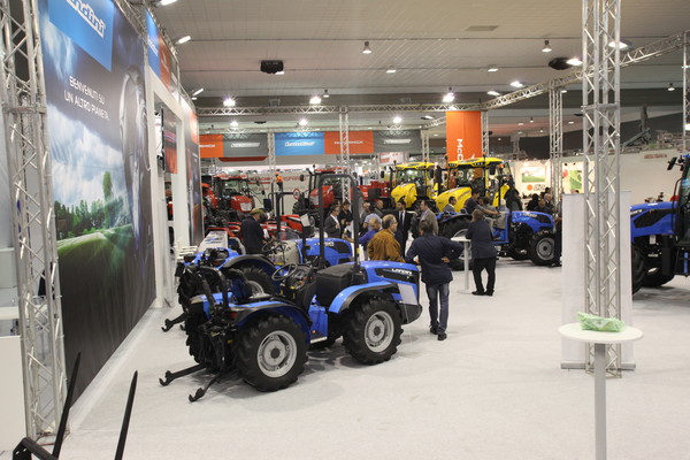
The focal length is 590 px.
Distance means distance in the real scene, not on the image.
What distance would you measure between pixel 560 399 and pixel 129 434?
9.97ft

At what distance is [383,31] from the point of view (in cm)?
1212

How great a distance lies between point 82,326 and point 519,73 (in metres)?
15.1

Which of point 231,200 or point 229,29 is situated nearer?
point 229,29

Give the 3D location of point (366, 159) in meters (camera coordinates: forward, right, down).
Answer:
(35.62, 1.29, -4.28)

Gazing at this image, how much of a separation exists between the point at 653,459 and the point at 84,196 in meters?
4.60

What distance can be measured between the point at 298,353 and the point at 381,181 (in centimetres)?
2390

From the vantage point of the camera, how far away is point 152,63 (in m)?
8.45

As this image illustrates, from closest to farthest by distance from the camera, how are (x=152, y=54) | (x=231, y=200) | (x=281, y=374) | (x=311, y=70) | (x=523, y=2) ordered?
(x=281, y=374) → (x=152, y=54) → (x=523, y=2) → (x=311, y=70) → (x=231, y=200)

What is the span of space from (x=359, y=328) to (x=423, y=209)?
572 cm

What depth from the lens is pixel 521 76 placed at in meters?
17.5

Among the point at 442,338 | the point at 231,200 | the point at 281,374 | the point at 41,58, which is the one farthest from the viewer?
the point at 231,200

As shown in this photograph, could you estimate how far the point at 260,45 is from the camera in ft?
42.0

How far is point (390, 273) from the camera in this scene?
583 cm

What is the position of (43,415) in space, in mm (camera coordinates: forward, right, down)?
(3834, -1968, 1211)

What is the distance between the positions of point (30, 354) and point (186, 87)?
49.1 ft

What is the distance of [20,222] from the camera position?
12.1 ft

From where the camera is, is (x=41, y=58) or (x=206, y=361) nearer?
(x=41, y=58)

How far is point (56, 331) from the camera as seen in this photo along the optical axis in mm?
3820

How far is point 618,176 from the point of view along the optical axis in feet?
15.3

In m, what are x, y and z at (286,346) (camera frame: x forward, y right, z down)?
(4.75, -0.47, 0.94)

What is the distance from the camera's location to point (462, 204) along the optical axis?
13.8 m

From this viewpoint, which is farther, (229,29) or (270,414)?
(229,29)
